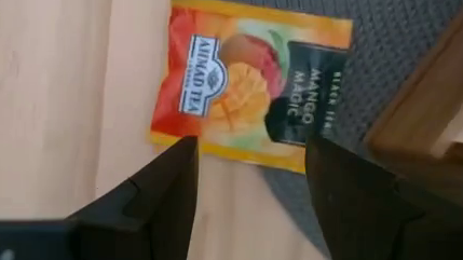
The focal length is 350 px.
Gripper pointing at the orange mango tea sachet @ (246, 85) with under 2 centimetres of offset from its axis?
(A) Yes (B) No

(A) Yes

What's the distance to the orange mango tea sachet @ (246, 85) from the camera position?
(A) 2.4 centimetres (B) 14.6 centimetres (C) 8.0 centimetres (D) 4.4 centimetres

(B) 14.6 centimetres

